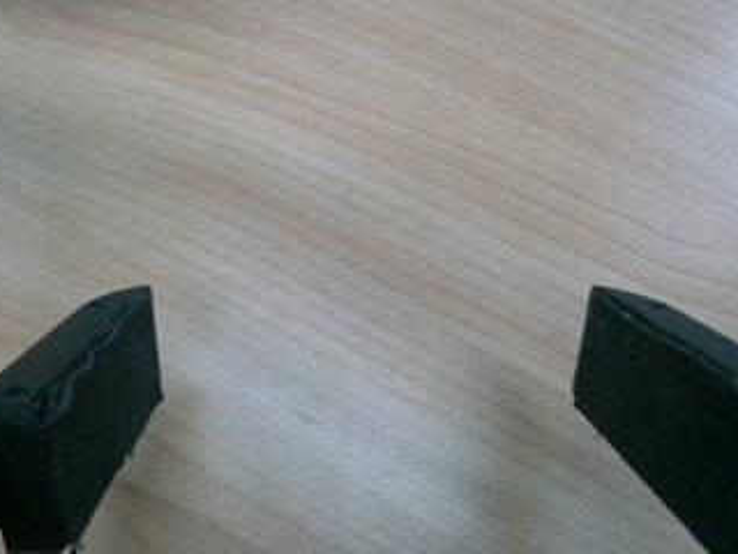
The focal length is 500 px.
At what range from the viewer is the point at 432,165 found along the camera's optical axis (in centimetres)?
14.8

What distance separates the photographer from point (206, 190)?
0.135m

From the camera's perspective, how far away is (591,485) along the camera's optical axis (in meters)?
0.109

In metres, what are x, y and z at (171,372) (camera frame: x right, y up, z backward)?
(-0.045, -0.022, -0.110)

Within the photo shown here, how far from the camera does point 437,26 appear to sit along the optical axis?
181 millimetres

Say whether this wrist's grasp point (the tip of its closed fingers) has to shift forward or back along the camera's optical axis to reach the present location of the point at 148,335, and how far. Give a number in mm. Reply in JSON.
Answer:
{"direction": "back", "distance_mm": 28}

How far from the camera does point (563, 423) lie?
11.5 cm

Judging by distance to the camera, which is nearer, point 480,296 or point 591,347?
point 591,347

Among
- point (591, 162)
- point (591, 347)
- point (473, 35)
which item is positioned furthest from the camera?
point (473, 35)

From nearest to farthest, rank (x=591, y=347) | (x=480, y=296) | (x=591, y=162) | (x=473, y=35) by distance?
(x=591, y=347)
(x=480, y=296)
(x=591, y=162)
(x=473, y=35)

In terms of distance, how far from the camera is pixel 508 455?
11.0 centimetres

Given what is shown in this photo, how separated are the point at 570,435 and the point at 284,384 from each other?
0.210 feet

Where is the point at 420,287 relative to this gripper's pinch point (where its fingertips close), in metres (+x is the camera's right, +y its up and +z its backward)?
(0.014, 0.004, -0.015)

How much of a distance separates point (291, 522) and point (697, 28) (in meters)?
0.218

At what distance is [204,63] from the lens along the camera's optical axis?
6.27 inches

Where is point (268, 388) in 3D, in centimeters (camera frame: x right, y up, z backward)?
(-2.3, -2.5, -11.1)

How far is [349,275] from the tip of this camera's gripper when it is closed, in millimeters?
16

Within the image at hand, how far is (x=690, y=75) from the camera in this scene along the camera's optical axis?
18.1 centimetres

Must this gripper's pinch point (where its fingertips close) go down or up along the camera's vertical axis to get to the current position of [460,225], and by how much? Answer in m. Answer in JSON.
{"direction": "up", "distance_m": 0.020}

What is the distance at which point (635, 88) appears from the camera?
0.573ft

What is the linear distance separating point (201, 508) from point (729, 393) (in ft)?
0.295

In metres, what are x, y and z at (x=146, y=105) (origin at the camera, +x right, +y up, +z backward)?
(-0.068, 0.053, -0.148)

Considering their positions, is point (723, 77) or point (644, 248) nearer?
point (644, 248)

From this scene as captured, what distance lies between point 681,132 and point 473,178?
2.86 inches

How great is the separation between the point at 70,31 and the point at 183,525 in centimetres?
16.1

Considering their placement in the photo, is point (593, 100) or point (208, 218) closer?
point (208, 218)

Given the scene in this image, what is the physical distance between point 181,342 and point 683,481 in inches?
3.81
